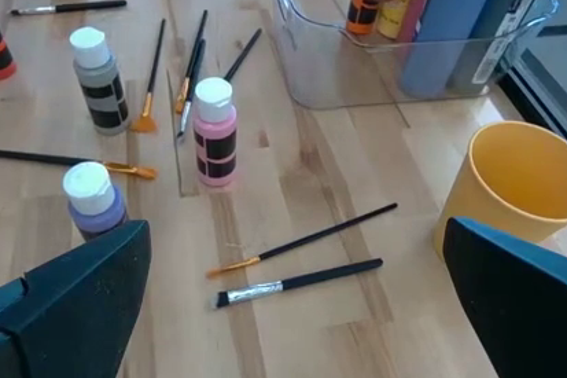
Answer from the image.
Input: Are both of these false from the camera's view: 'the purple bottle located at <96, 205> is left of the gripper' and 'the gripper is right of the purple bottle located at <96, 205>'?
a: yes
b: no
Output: b
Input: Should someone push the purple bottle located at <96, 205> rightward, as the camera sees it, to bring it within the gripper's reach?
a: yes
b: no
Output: a
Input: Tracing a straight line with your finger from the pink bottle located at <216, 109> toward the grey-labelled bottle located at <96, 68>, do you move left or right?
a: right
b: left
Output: b
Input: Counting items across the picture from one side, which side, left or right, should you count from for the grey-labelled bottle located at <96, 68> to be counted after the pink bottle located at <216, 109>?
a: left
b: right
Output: b
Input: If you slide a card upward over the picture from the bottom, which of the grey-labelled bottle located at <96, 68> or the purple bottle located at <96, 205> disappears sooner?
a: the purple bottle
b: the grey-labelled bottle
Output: a
